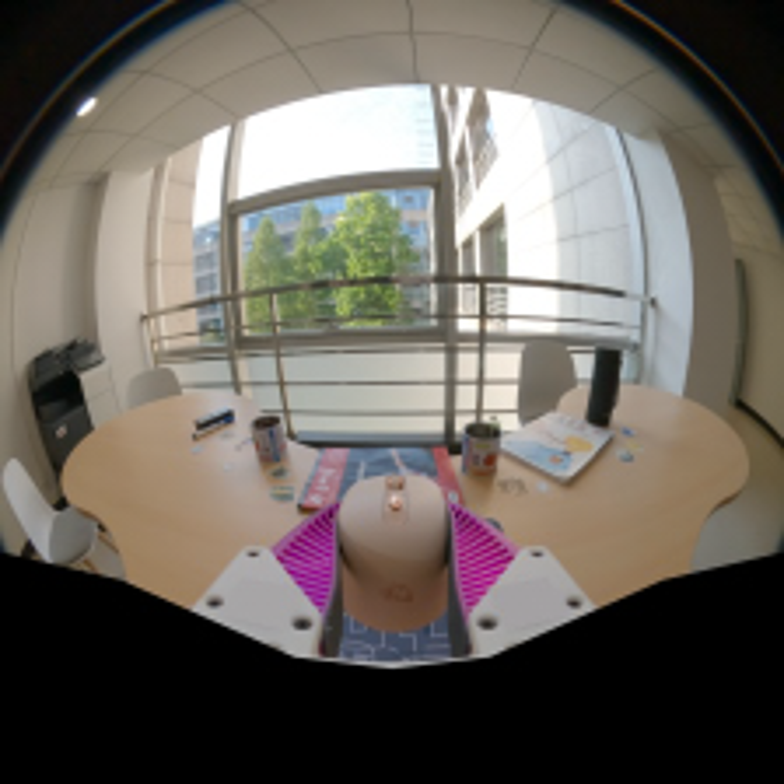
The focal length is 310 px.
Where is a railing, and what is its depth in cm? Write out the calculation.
Position in the image: (446, 334)
Opposite edges: (397, 278), (397, 414)
Apparent size = 414 - 278 = 136 px
Physical size ≈ 89.5 cm
Depth = focal length * physical size / apparent size = 310 * 89.5 / 136 = 204.0 cm
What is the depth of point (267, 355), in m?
2.006
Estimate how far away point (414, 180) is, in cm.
160.8
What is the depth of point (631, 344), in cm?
179.5
